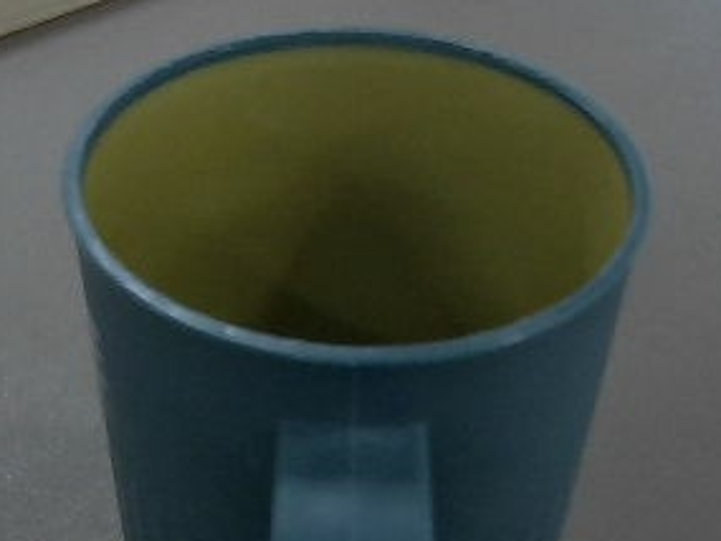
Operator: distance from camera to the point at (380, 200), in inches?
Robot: 8.3in.
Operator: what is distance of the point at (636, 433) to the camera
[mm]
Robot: 261mm.
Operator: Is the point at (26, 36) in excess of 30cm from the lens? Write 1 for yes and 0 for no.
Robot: 1
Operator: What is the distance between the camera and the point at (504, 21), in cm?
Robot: 42.5cm.
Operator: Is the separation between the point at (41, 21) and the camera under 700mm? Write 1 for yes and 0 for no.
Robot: 1
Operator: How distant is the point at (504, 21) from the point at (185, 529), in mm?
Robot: 299mm.
